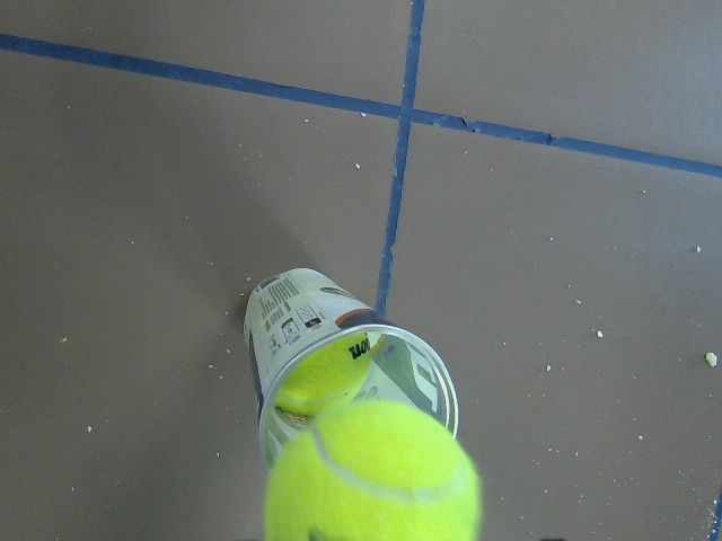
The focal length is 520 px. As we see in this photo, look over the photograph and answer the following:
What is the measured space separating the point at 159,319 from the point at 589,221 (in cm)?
35.5

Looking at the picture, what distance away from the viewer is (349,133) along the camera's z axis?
15.29 inches

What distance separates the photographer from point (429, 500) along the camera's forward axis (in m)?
0.15

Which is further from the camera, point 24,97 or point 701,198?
point 701,198

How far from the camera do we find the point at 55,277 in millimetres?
354

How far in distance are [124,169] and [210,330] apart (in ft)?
0.41

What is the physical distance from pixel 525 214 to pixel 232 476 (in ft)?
1.02

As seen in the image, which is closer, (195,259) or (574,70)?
(195,259)

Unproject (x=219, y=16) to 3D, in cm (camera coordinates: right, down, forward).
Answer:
(-9.7, -17.5, 35.7)

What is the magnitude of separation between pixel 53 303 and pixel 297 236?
172 millimetres

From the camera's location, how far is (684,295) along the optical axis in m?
0.48

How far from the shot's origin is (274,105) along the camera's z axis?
0.37 meters

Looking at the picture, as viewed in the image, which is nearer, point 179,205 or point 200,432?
point 179,205

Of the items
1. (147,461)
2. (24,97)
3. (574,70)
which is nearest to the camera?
(24,97)

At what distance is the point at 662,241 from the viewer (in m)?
0.47

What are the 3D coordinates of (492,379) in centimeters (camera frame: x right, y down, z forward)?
(11.2, 9.1, 44.5)

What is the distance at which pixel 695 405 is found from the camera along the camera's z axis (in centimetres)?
50.4

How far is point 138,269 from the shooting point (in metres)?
0.37

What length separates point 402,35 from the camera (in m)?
0.39

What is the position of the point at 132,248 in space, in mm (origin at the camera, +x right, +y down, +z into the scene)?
(-158, -17, 363)

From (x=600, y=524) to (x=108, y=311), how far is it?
1.556 ft

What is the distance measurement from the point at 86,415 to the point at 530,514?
382 millimetres

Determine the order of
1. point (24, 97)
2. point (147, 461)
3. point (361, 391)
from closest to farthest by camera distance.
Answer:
1. point (361, 391)
2. point (24, 97)
3. point (147, 461)
